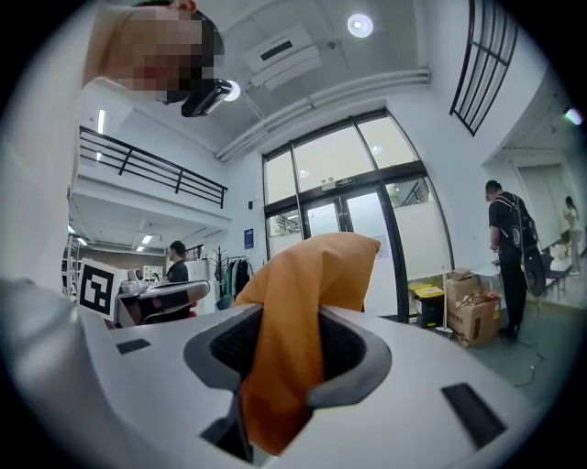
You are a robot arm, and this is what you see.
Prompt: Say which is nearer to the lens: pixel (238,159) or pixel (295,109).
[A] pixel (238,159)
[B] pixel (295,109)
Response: [B]

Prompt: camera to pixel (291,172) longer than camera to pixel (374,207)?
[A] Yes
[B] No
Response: [A]

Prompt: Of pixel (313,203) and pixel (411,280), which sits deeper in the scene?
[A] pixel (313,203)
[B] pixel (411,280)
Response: [A]

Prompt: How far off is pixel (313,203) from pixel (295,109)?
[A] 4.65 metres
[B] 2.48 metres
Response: [B]

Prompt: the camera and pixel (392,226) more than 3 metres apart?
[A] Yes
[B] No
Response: [B]

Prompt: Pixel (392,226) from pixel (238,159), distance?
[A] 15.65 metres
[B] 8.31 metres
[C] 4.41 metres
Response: [C]

